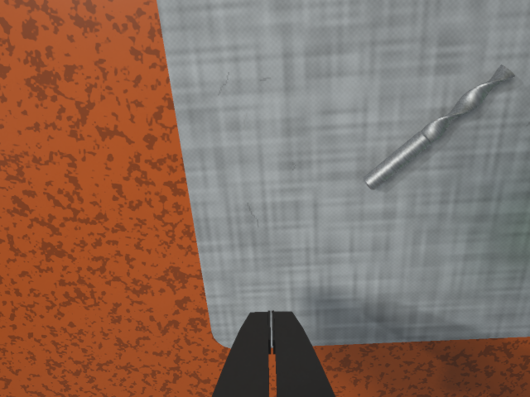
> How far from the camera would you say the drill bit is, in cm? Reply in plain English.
It's roughly 17.4 cm from the lens.
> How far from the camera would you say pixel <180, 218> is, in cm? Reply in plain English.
It's roughly 20.3 cm from the lens.
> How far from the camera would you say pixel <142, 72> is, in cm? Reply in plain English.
It's roughly 17.3 cm from the lens.
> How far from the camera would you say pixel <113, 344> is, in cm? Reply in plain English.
It's roughly 24.0 cm from the lens.
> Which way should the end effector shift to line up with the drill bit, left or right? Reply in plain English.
Easy: right.
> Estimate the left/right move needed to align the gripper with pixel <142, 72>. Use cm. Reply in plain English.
My estimate is 5.6 cm to the left.
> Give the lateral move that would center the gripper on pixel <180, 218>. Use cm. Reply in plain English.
That's 4.6 cm to the left.
